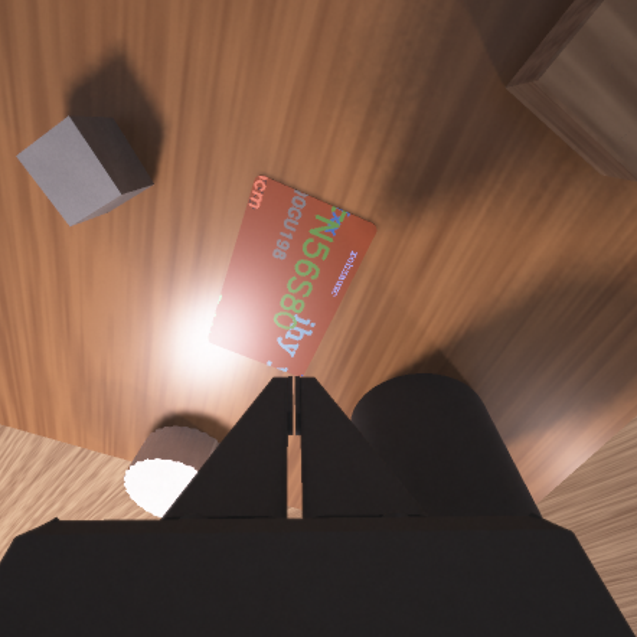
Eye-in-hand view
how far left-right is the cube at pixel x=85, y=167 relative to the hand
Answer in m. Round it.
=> 0.07 m to the left
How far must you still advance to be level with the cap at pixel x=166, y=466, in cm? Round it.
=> 3 cm
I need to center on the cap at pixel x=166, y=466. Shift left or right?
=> Left
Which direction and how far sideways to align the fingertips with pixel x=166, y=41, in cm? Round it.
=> 4 cm to the left
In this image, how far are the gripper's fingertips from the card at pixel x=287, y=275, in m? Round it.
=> 0.06 m
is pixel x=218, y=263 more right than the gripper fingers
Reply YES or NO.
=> NO
